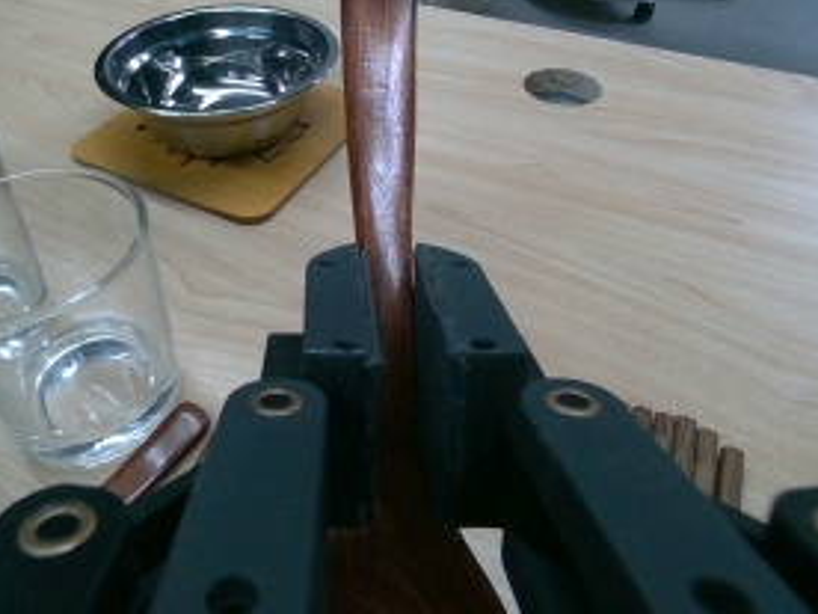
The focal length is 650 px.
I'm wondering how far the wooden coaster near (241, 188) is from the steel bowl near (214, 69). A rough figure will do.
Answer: approx. 4 in
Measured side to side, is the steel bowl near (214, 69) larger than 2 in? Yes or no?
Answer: yes
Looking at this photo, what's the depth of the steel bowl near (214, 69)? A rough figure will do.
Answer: approx. 15 in
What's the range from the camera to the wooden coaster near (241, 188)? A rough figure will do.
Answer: approx. 13 in
